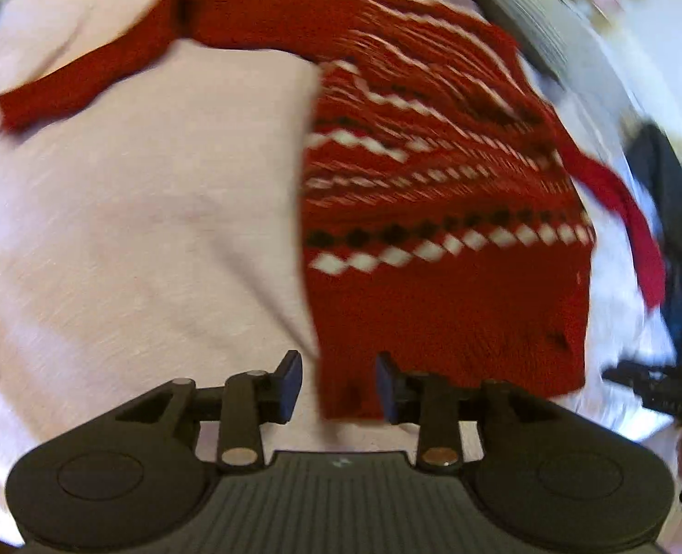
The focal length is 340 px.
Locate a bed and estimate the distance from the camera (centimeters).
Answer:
(140, 203), 22.5 centimeters

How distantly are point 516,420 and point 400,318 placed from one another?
185 mm

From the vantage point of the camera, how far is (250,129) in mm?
279

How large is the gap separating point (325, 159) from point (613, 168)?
0.69m

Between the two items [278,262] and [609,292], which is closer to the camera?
[278,262]

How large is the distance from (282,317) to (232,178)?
118 millimetres

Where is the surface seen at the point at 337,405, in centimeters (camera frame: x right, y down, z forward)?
(-0.2, 8.9, 22.8)

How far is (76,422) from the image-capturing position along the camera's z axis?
0.522 feet

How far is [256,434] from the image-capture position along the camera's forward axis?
2.76 inches

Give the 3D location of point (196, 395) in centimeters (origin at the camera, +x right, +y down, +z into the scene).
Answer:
(-4.2, 3.4, 8.9)

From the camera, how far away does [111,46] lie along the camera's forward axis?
0.792 feet

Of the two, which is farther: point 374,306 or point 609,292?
point 609,292

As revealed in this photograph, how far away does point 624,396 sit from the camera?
0.37m

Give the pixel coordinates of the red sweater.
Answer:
(439, 240)

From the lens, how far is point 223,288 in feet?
0.75

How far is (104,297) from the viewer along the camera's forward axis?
195 millimetres

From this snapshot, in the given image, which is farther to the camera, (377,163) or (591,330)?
(591,330)

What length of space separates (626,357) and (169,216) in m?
0.62

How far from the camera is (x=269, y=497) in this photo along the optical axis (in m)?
0.05
